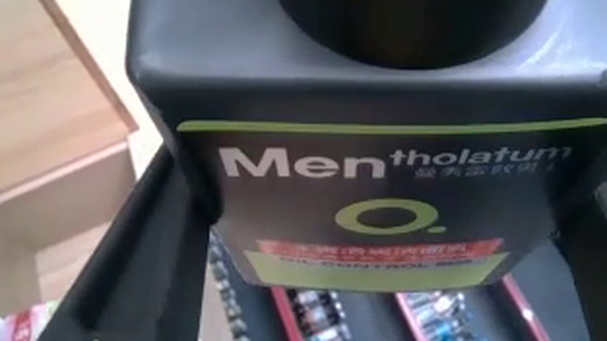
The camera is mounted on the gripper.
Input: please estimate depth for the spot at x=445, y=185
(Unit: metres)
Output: 0.09
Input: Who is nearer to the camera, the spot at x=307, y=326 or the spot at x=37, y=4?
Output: spot at x=37, y=4
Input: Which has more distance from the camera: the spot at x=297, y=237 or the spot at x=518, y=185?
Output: spot at x=297, y=237
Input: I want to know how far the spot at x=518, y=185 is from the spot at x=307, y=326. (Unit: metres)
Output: 2.58
